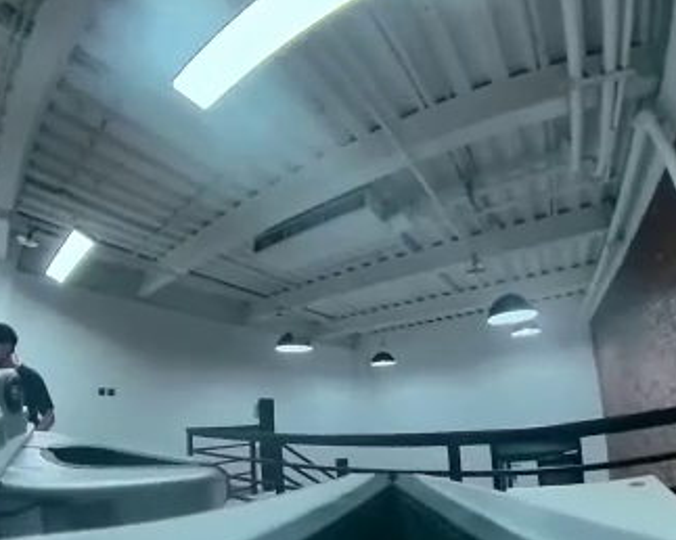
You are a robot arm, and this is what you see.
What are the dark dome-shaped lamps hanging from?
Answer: The ceiling.
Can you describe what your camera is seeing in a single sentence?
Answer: I'm looking up at an indoor space with a ribbed white ceiling, bright light panels, hanging dome lamps, a dark railing, and a person in a dark shirt at the left edge.
Give the depth of the spot at (538, 155) relative to the camera. Answer in metres. Tell me briefly.
Answer: About 2.16m from the camera.
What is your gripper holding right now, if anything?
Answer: Nothing that I can see.
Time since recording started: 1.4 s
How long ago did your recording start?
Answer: 1.4 s ago.
